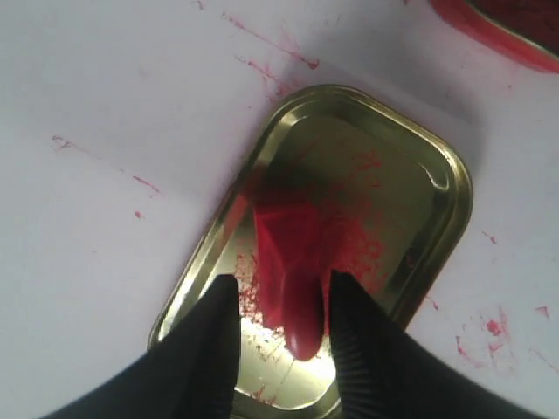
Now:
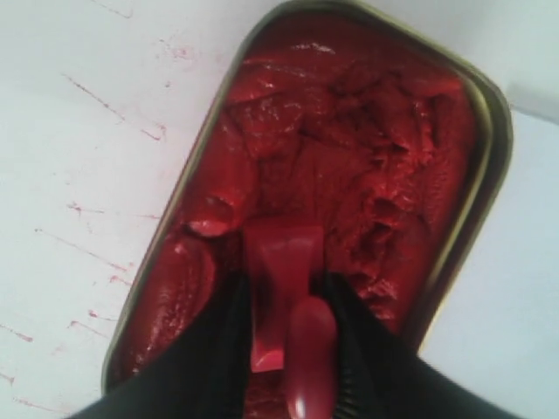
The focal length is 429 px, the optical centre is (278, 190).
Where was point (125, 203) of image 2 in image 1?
out of view
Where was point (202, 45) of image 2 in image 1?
out of view
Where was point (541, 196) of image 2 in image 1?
out of view
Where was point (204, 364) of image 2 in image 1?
on the gripper
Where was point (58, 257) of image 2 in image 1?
out of view
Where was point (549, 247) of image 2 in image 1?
out of view
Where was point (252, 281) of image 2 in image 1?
moved
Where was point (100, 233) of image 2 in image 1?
out of view
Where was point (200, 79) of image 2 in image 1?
out of view
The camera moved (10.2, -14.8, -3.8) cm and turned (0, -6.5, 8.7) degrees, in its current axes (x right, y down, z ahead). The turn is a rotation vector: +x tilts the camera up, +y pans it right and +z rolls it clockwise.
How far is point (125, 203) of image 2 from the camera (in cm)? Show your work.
Same point in image 1: out of view, so can't triangulate
Estimated depth ≈ 17.3 cm
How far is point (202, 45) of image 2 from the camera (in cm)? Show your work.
Same point in image 1: out of view, so can't triangulate
Estimated depth ≈ 16.3 cm
